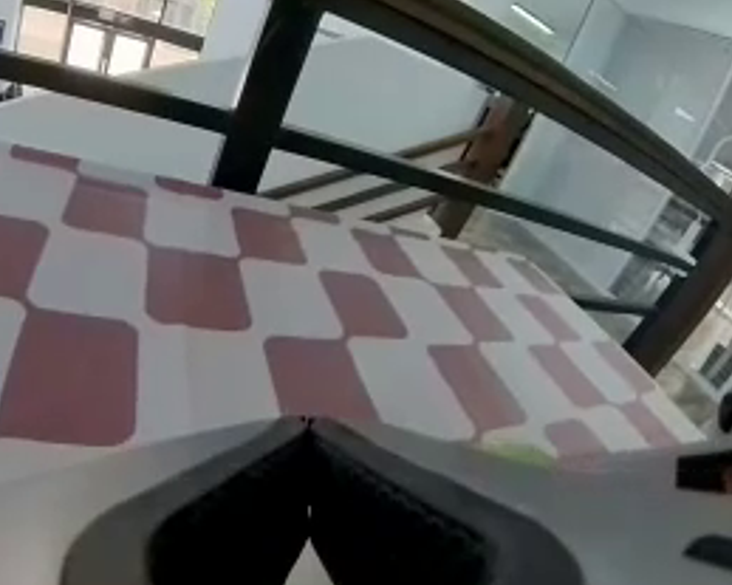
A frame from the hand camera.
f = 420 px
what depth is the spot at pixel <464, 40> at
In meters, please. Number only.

0.480

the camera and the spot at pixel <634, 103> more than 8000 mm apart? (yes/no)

No

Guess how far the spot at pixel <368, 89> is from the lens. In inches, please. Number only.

78.5

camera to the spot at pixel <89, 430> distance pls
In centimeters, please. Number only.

16.8

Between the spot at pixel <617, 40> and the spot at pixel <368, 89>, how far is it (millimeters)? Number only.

3230

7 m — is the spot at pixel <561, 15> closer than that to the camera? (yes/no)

Yes

